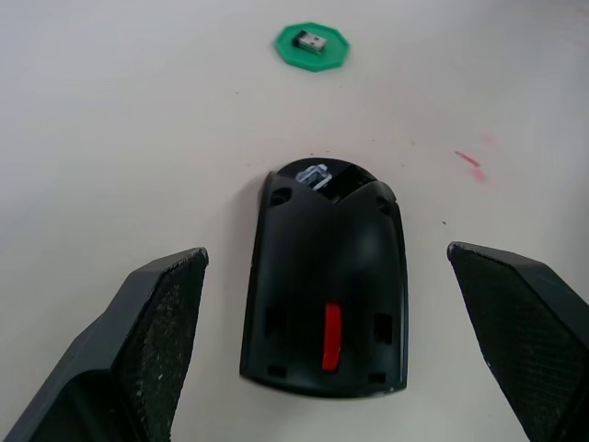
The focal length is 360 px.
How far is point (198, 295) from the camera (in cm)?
9.5
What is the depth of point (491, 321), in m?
0.082
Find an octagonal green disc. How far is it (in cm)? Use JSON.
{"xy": [334, 54], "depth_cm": 23.0}
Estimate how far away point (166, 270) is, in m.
0.076
